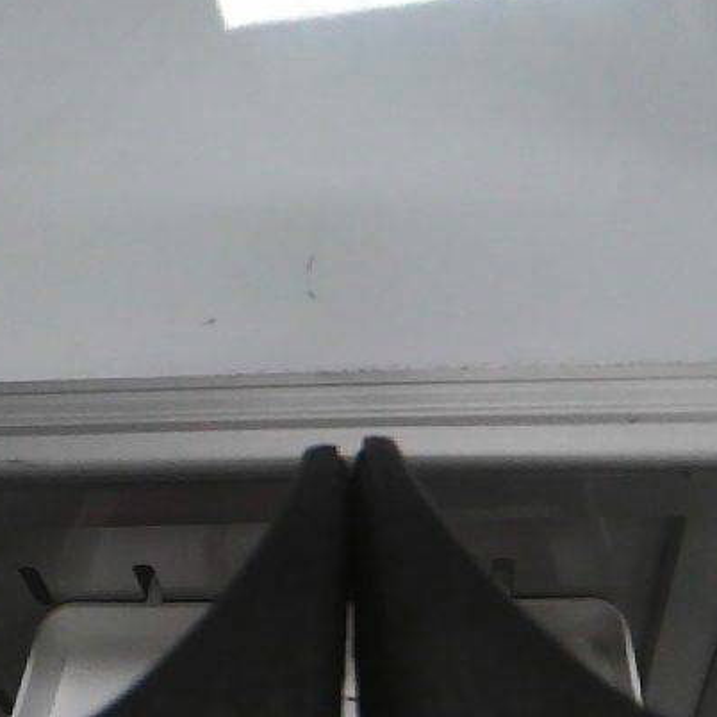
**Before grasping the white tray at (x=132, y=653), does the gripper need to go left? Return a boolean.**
true

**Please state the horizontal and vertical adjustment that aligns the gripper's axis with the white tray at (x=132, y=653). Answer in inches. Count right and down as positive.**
[-3.1, 6.6]

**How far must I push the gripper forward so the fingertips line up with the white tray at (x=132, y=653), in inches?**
5.9

